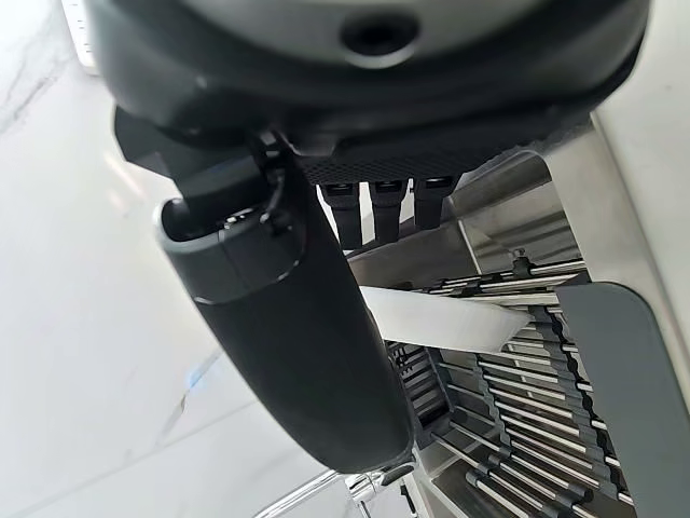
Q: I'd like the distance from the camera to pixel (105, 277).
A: 46.8 cm
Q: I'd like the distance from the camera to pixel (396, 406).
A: 8.4 cm
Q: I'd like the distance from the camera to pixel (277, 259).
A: 6.1 cm
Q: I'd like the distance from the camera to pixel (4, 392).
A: 42.2 cm
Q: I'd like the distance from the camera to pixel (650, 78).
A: 8.2 cm
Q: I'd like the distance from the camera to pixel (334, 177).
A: 8.3 cm
